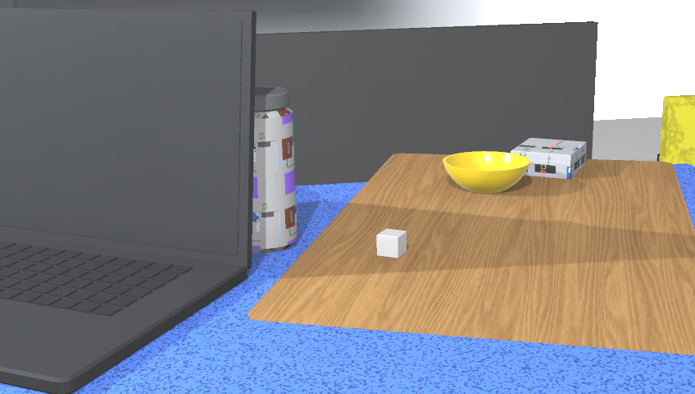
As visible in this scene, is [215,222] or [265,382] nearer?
[265,382]

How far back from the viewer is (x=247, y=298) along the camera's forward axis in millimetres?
748

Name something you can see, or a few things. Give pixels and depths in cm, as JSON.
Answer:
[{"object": "bowl", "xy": [486, 177], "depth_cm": 100.8}, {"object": "box", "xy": [552, 157], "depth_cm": 108.6}]

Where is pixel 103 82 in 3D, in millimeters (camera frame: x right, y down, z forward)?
(-213, -100, 823)

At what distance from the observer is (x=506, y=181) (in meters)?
1.017

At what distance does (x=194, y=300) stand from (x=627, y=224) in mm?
438

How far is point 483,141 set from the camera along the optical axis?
1444mm

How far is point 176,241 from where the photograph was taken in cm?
81.1

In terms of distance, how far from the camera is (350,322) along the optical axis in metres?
0.696

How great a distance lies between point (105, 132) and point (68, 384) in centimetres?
29.7

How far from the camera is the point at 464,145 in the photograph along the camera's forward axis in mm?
1442

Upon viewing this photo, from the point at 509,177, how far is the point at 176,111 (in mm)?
389

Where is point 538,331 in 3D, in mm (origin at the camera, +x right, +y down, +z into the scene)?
(137, 96, 672)

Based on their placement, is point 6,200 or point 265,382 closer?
point 265,382

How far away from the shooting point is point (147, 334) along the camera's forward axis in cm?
66.2

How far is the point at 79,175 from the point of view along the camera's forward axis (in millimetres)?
845

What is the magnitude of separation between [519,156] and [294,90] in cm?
43.1

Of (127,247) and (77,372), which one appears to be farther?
(127,247)
